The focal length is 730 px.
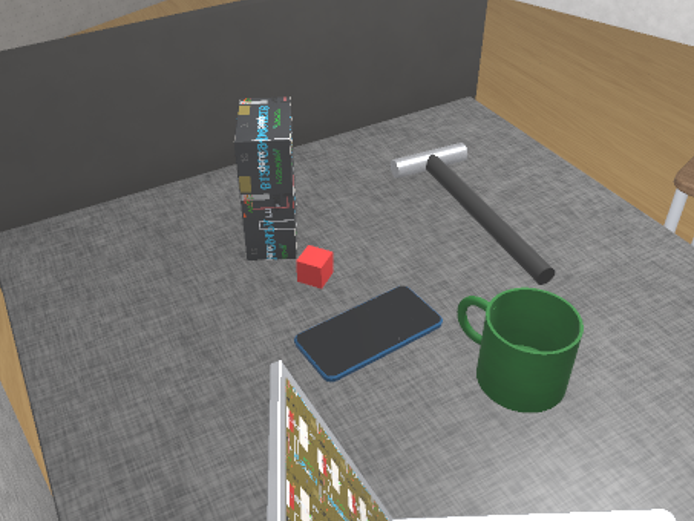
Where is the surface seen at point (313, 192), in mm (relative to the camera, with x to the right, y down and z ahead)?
(-47, -95, 1006)

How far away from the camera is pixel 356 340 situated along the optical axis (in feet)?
2.560

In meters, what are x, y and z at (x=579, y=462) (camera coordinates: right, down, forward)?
(0.211, 0.182, 0.679)

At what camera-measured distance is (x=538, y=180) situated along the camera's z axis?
1.028 meters

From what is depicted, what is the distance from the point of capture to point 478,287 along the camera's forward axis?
85.8 centimetres

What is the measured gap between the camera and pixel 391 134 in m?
1.126

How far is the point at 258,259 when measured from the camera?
89.3 centimetres

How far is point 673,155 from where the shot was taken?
2682 millimetres

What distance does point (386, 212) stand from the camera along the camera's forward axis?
3.184 feet

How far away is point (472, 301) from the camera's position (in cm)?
73.8
